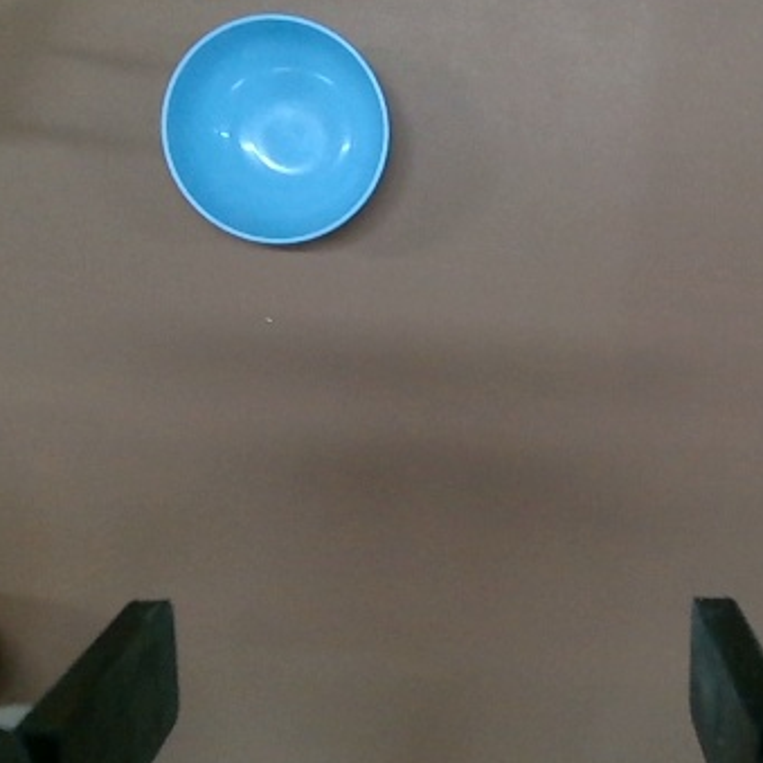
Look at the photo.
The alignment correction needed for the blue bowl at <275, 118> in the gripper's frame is 12.7 cm to the left and 13.4 cm up.
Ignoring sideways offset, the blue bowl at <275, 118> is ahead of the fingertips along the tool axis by 39.9 cm.
